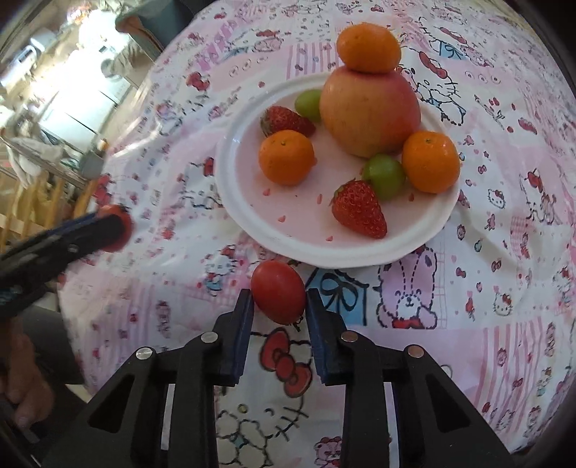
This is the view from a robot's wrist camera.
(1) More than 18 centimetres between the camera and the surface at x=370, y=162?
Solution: No.
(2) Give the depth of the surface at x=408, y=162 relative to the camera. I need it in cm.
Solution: 12.1
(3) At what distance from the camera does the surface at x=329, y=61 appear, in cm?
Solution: 19.0
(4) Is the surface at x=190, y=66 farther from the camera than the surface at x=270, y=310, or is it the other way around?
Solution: surface at x=190, y=66
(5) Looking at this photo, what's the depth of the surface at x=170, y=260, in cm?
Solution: 16.7
